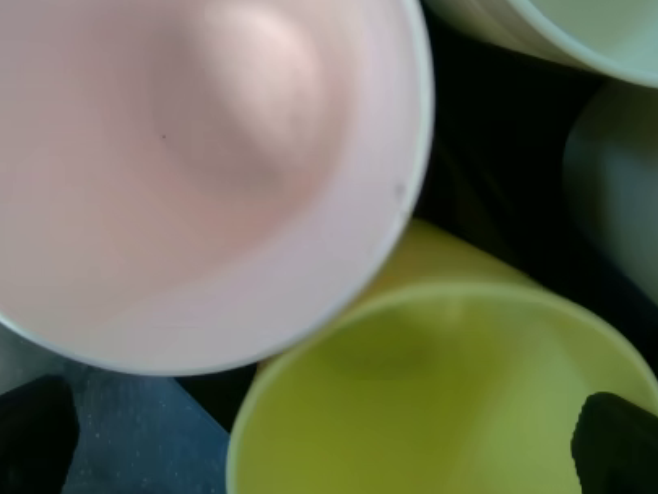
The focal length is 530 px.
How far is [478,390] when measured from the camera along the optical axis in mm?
146

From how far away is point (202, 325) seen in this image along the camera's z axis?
0.082m

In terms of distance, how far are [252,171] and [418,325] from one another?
69 mm

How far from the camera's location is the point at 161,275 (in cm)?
9.1

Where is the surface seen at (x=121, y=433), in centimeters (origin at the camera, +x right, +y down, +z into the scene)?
(-7.4, 6.6, 18.2)

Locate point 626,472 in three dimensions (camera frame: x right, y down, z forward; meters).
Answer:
(0.046, 0.035, 0.084)

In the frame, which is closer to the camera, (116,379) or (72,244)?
(72,244)

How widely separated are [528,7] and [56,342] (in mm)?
79

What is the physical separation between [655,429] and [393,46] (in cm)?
6.9

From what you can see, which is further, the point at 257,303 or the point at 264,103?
the point at 264,103

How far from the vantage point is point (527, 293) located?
82mm

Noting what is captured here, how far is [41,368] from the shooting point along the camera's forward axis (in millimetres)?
173

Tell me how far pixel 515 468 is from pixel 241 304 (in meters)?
0.087

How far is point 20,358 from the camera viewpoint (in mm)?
172

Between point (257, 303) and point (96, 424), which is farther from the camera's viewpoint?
point (96, 424)

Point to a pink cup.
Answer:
[129,143]

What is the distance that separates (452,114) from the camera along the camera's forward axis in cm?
15.8

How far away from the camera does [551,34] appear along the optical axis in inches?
2.63

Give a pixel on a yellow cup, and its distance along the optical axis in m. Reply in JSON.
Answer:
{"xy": [441, 403], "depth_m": 0.151}
